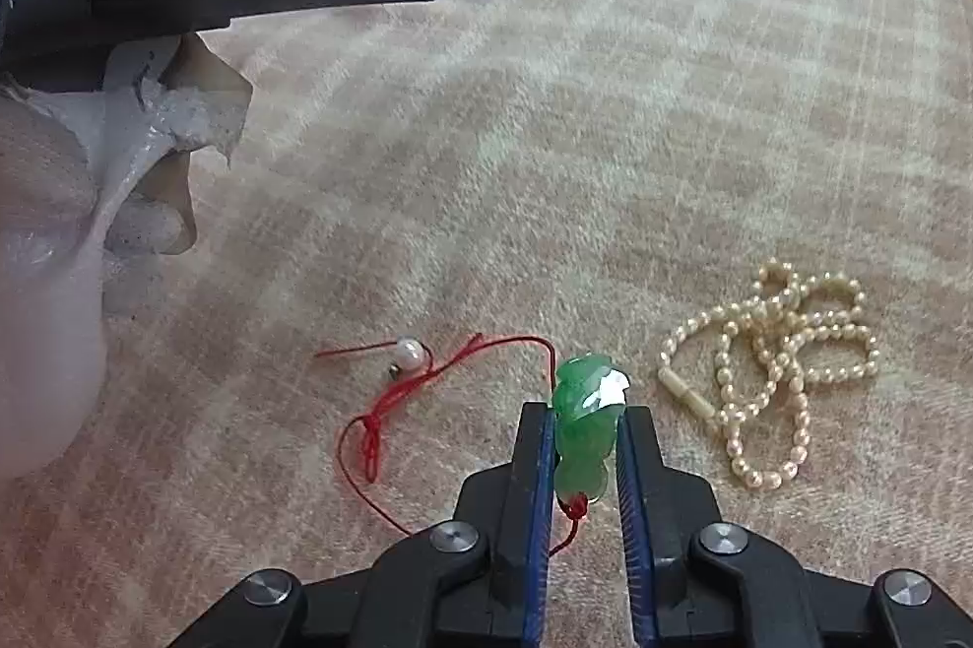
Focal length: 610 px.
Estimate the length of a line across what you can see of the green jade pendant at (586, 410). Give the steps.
Actual size ≈ 3.2 cm
Edges: (570, 501), (597, 355)
Size in the image = √((597 - 570)² + (501 - 355)²) = 148 px
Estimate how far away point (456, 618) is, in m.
0.062
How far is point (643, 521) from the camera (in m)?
0.078
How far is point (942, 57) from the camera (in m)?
0.213
